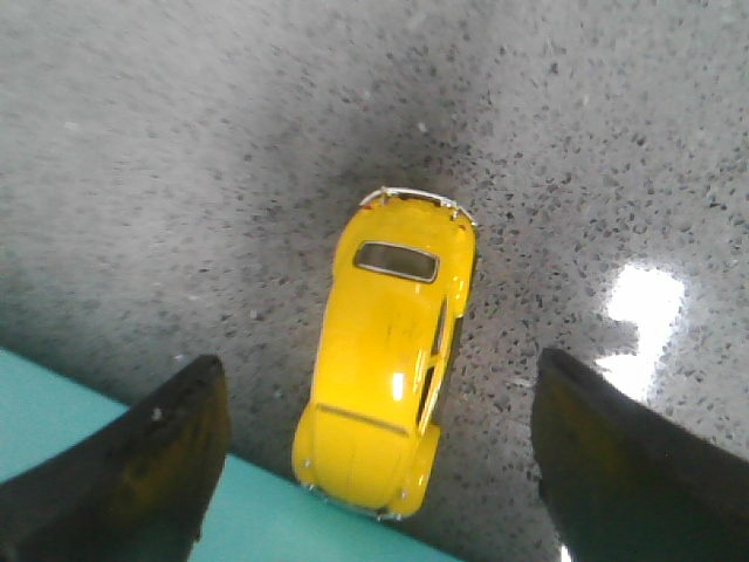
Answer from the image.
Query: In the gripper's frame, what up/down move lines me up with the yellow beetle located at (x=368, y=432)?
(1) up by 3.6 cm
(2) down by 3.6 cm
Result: 2
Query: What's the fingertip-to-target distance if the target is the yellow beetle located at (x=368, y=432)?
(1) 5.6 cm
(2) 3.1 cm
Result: 1
